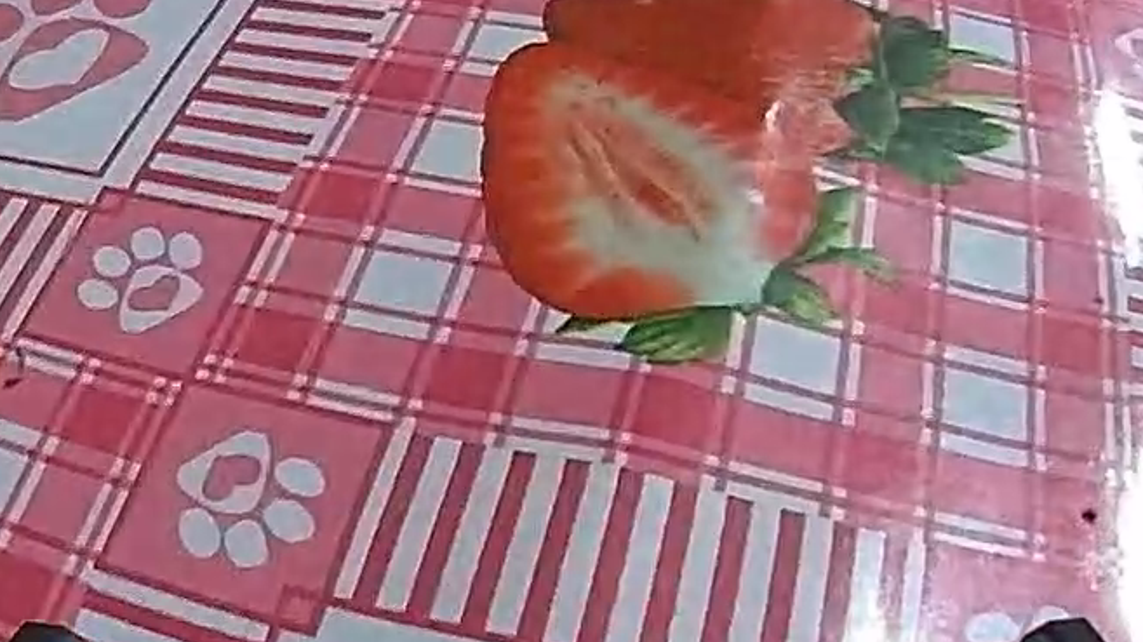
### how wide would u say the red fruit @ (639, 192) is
A grasp on the red fruit @ (639, 192) requires a jaw opening of about 1.9 inches.

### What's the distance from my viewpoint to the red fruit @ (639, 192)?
Along the camera's viewing axis, the red fruit @ (639, 192) is 6.1 inches out.

